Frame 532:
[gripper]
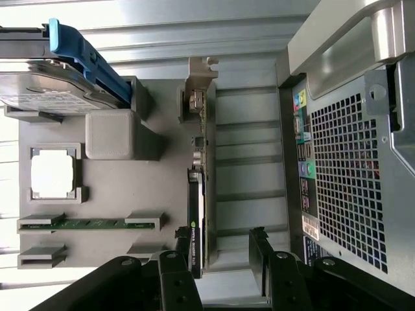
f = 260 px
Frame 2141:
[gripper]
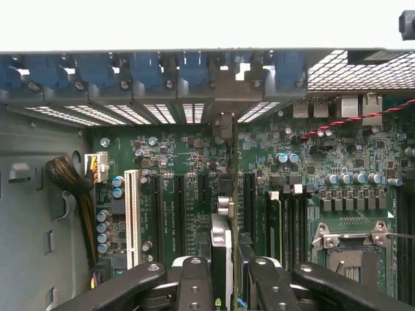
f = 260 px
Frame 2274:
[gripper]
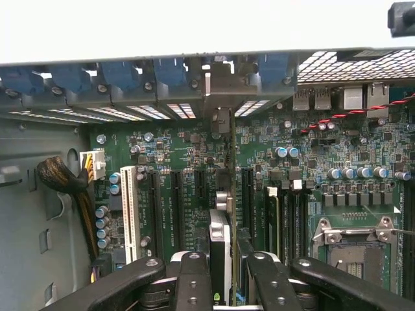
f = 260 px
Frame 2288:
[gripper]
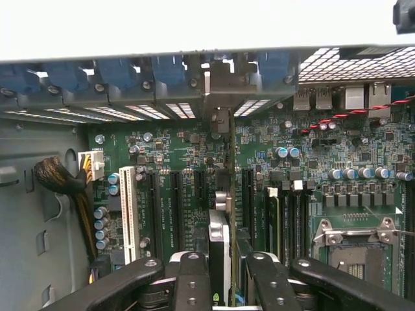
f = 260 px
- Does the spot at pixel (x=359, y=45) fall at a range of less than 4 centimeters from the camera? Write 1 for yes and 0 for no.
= 0
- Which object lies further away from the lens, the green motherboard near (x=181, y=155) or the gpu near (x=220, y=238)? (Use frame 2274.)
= green motherboard
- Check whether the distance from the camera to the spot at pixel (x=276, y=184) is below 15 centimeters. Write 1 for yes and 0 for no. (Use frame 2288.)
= 0
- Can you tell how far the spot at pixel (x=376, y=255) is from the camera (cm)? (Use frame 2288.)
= 22.4
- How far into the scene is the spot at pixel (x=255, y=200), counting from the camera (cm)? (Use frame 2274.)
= 22.5
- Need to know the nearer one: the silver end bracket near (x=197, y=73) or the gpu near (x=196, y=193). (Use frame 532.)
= silver end bracket
